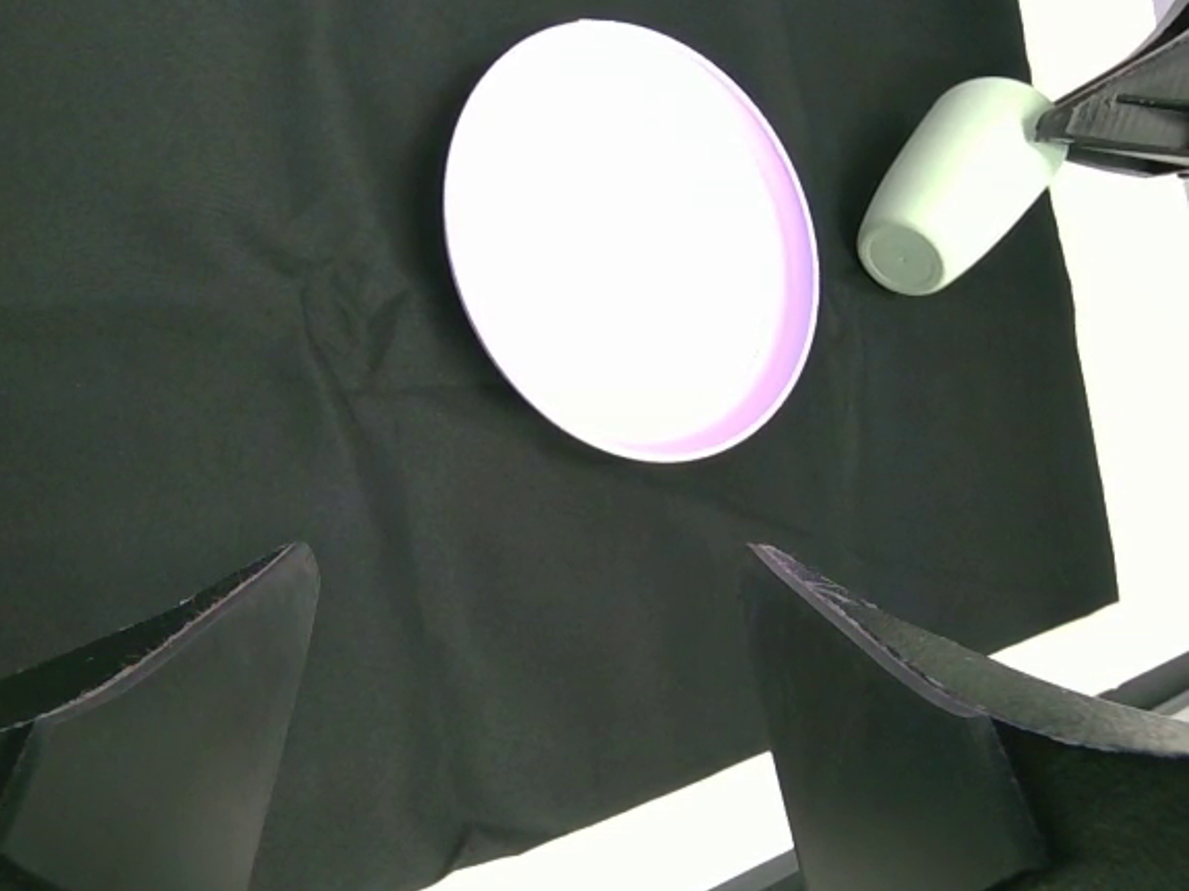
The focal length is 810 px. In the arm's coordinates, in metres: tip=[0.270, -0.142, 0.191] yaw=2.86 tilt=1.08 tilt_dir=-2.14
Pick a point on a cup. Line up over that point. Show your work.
Cup: pixel (970, 168)
Going straight down, the gripper lands at: (312, 566)
Error right in the picture ≈ 0.317 m
Error up in the picture ≈ 0.202 m
Picture right, in the arm's axes = (cos(yaw), sin(yaw)) = (cos(2.86), sin(2.86)) = (-0.961, 0.278)
Picture up, in the arm's axes = (-sin(yaw), cos(yaw)) = (-0.278, -0.961)
Move = error right × picture right + error up × picture up = 0.317 × (-0.961, 0.278) + 0.202 × (-0.278, -0.961) = (-0.361, -0.106) m
New position = tip + move = (0.270, -0.142) + (-0.361, -0.106) = (-0.091, -0.248) m
Length of the move = √((-0.361)² + (-0.106)²) = 0.376 m
Lined up before the move (within 0.02 m)? 0.376 ≥ 0.02, so no
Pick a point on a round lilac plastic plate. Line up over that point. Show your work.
Round lilac plastic plate: pixel (631, 238)
Going straight down, the gripper lands at: (312, 566)
Error right in the picture ≈ 0.142 m
Error up in the picture ≈ 0.151 m
Picture right, in the arm's axes = (cos(yaw), sin(yaw)) = (cos(2.86), sin(2.86)) = (-0.961, 0.278)
Picture up, in the arm's axes = (-sin(yaw), cos(yaw)) = (-0.278, -0.961)
Move = error right × picture right + error up × picture up = 0.142 × (-0.961, 0.278) + 0.151 × (-0.278, -0.961) = (-0.178, -0.106) m
New position = tip + move = (0.270, -0.142) + (-0.178, -0.106) = (0.092, -0.248) m
Length of the move = √((-0.178)² + (-0.106)²) = 0.207 m
Lined up before the move (within 0.02 m)? 0.207 ≥ 0.02, so no
